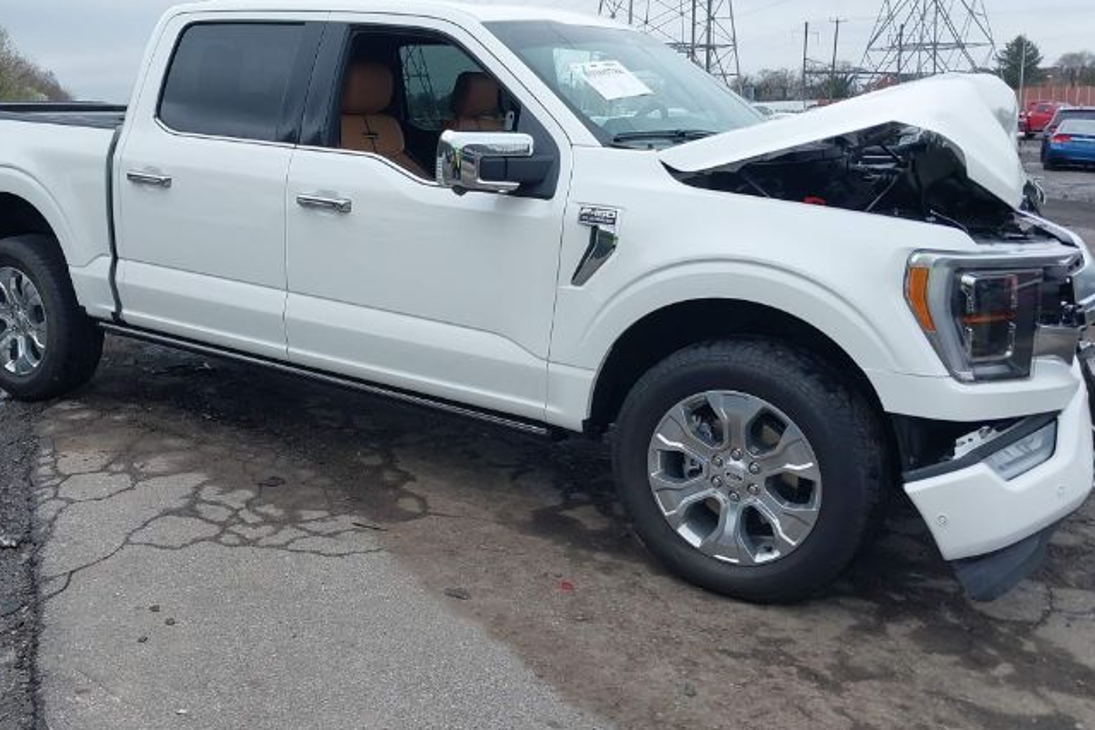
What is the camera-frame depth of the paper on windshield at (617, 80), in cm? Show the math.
Opposite edges: (573, 67), (652, 90)
Actual size parallel to the image plane ≈ 32.9 cm
Apparent size = √((652 - 573)² + (90 - 67)²) = 82 px
Focal length ≈ 1180 px
Depth = focal length × actual size / apparent size = 1180 × 32.9 / 82 = 473.4 cm
